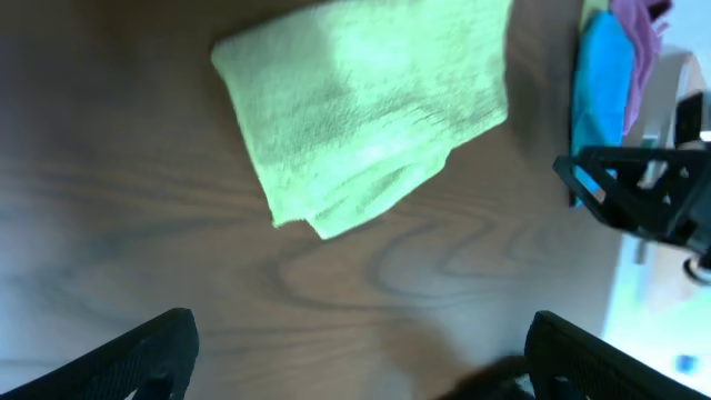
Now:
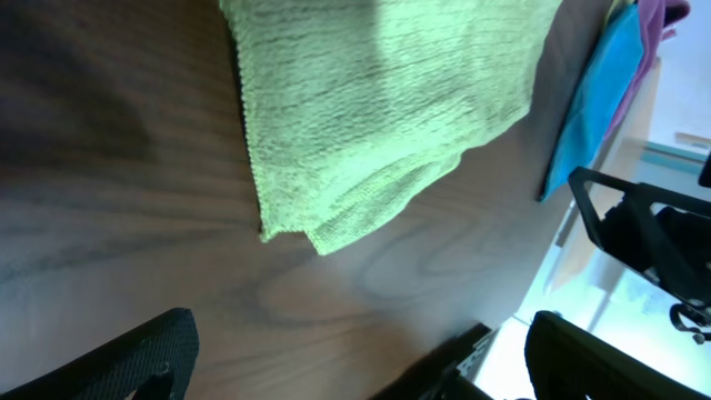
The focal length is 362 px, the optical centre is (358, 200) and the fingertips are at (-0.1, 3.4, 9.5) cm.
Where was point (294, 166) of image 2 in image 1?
[281, 164]
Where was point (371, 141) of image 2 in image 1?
[337, 143]
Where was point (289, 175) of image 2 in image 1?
[279, 170]
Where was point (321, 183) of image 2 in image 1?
[305, 176]
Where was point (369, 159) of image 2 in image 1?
[345, 160]
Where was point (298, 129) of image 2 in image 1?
[277, 137]
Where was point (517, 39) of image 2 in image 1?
[461, 59]
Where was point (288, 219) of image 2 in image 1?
[289, 208]
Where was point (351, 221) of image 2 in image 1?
[344, 211]
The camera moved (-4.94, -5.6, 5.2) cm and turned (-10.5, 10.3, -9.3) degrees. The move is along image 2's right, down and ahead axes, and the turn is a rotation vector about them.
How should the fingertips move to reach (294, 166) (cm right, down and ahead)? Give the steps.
In image 1: (281, 164)
Lens distortion: small
Without the rotation = (281, 164) rotated by (10.5, -10.3, 9.3) degrees = (218, 72)
Disparity in y = 72 - 166 = -94 px
Pixels from centre = 72 - 200 = -128 px
Depth = (focal length · move down - pixels from centre · move ahead) / disparity = (362 · (-5.6) - (-128) · 5.2) / (-94) = (-2027.2 - (-665.6)) / (-94) = -1361.6 / (-94) = 14.5 cm
Right of the camera = (x - centre x) · depth / focal length = (294 - 358) · 14.5 / 362 = -2.6 cm
Down from the camera = (y - centre y) · depth / focal length = (166 - 200) · 14.5 / 362 = -1.4 cm
From the fingertips = (right, down, depth) - fingertips = (-2.6, -1.4, 14.5) - (-0.1, 3.4, 9.5) = (-2.5, -4.8, 5.0) cm
Between the fingers? no
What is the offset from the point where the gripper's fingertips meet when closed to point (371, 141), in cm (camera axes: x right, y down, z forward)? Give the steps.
In image 1: (337, 143)
Lens distortion: small
Without the rotation = (337, 143) rotated by (10.5, -10.3, 9.3) degrees = (284, 61)
Disparity in x = 284 - 371 = -87 px
Pixels from centre = 284 - 358 = -74 px
Depth = (focal length · move right - pixels from centre · move ahead) / disparity = (362 · (-4.94) - (-74) · 5.2) / (-87) = (-1788.28 - (-384.8)) / (-87) = -1403.48 / (-87) = 16.1 cm
Right of the camera = (x - centre x) · depth / focal length = (371 - 358) · 16.1 / 362 = 0.6 cm
Down from the camera = (y - centre y) · depth / focal length = (141 - 200) · 16.1 / 362 = -2.6 cm
From the fingertips = (right, down, depth) - fingertips = (0.6, -2.6, 16.1) - (-0.1, 3.4, 9.5) = (0.7, -6.0, 6.6) cm
Between the fingers? no
